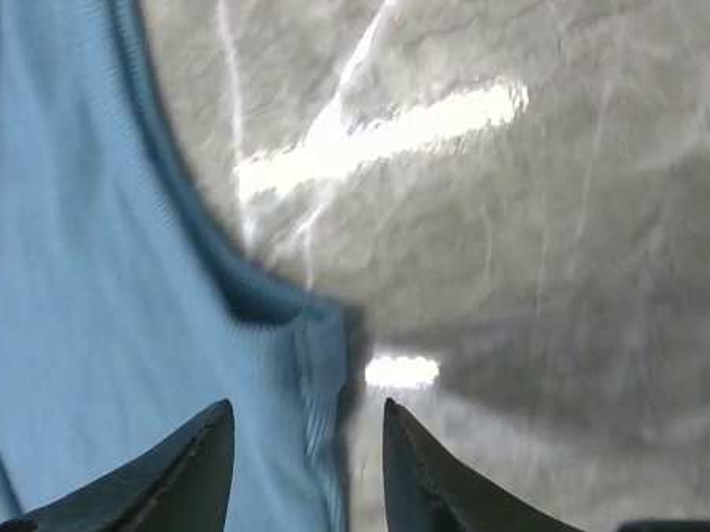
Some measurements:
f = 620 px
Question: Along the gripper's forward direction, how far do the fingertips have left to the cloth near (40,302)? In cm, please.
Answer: 7.6 centimetres

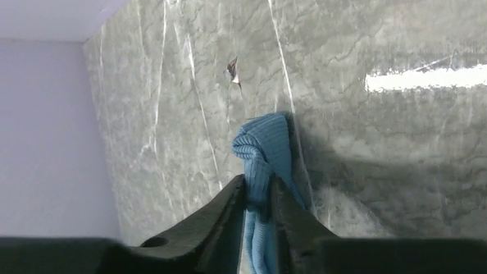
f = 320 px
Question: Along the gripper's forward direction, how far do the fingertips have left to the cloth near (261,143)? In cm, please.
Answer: 1.4 centimetres

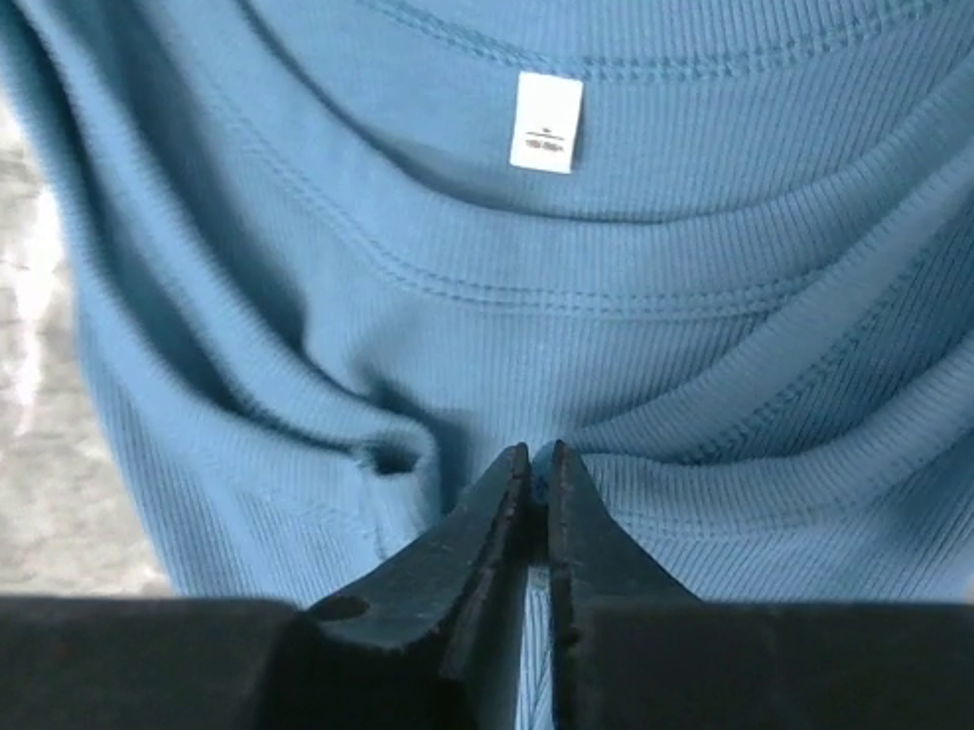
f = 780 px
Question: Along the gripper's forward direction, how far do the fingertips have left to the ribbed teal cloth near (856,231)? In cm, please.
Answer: 2.4 centimetres

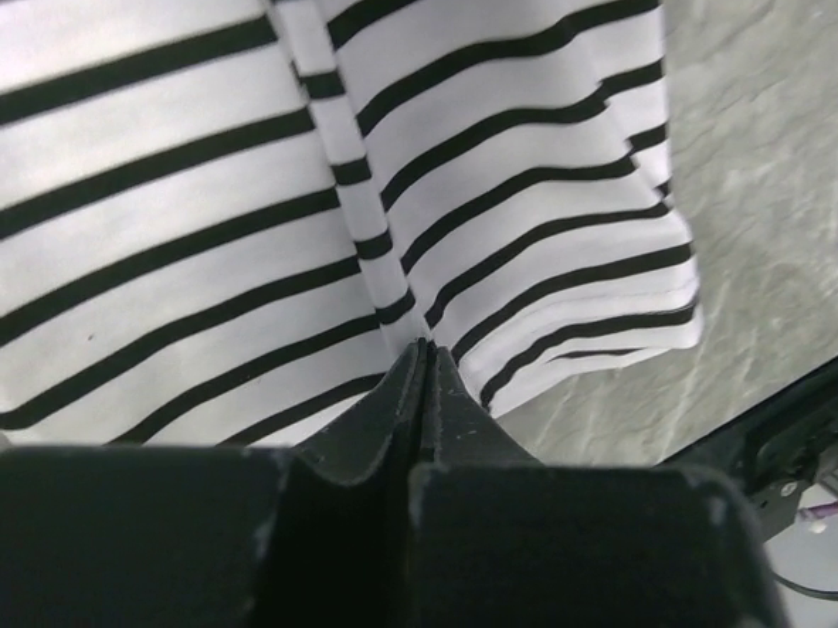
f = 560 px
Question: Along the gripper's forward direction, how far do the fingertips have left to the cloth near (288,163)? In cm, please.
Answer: 2.2 centimetres

